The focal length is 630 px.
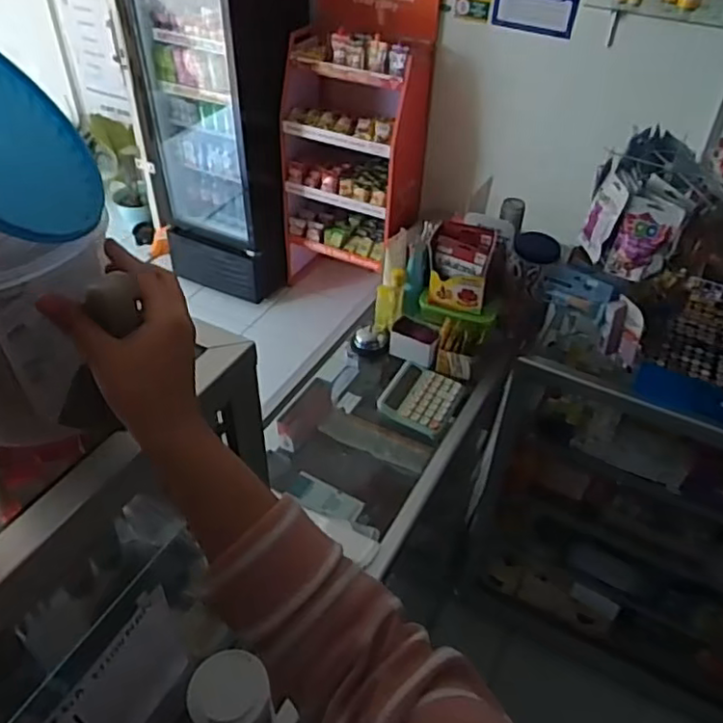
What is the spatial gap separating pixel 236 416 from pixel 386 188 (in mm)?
2178

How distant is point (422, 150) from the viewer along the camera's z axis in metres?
2.829

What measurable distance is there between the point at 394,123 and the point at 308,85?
399mm

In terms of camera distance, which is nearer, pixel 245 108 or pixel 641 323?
pixel 641 323

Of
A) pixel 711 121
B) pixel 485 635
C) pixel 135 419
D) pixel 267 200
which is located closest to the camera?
pixel 135 419

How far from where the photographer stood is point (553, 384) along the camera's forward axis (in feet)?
4.933

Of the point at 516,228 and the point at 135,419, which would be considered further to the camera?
the point at 516,228

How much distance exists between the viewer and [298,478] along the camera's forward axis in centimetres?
125.7

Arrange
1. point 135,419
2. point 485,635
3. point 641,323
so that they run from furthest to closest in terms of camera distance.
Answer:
point 485,635
point 641,323
point 135,419

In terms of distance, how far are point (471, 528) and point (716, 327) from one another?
91.8 cm

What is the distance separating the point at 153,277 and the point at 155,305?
26 millimetres

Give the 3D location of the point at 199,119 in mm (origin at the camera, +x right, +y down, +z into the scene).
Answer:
(-689, -1028, 2677)

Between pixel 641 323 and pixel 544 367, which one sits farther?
pixel 544 367

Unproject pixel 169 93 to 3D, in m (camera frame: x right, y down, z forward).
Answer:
(-0.794, -1.108, 2.604)

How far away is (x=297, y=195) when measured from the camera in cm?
286.2

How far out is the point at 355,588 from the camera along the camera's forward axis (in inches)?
16.53

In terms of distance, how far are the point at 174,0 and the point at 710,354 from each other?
7.131 feet

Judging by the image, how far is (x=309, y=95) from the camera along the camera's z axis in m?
2.553

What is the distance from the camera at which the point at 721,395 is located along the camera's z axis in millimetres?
1265

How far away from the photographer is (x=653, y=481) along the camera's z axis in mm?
1532

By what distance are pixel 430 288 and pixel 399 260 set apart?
8.5 centimetres

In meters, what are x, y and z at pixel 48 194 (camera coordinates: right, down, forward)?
(-0.200, -0.107, 0.403)

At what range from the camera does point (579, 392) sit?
58.09 inches
